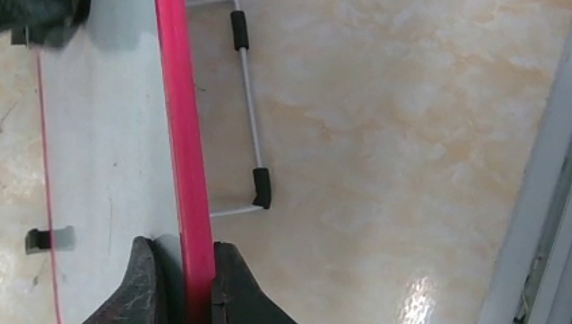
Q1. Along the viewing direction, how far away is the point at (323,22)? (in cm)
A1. 40.2 cm

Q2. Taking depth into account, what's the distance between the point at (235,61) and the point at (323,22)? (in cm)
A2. 6.5 cm

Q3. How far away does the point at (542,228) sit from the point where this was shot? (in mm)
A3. 377 mm

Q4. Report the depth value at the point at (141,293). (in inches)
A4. 4.0 in

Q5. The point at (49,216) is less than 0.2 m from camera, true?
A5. No

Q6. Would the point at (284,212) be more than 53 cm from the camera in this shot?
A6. No

